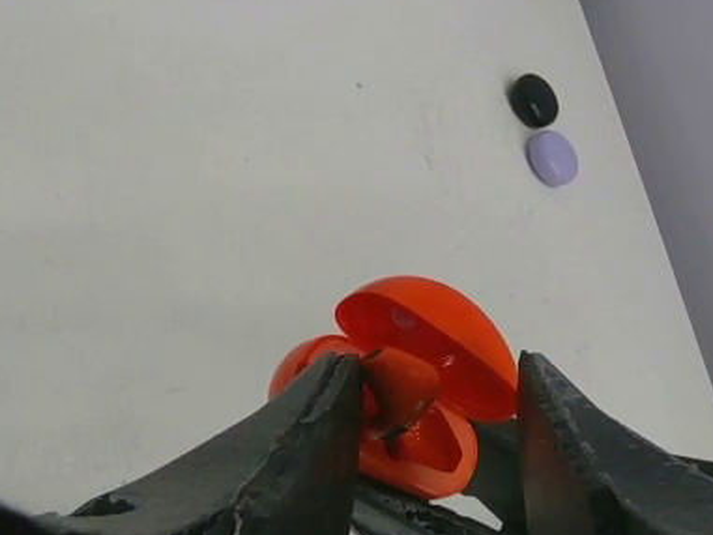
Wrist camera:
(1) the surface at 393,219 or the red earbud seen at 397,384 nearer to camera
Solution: The red earbud seen at 397,384, I think.
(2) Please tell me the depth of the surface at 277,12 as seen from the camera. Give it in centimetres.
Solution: 50.9 cm.
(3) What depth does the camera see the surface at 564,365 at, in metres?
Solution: Approximately 0.543 m.
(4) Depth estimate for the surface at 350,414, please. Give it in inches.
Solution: The camera is 5.3 in from the surface at 350,414.
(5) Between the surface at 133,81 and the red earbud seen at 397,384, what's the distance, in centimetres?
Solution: Around 33.0 cm, point to point.
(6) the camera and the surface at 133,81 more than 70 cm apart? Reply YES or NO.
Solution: NO.
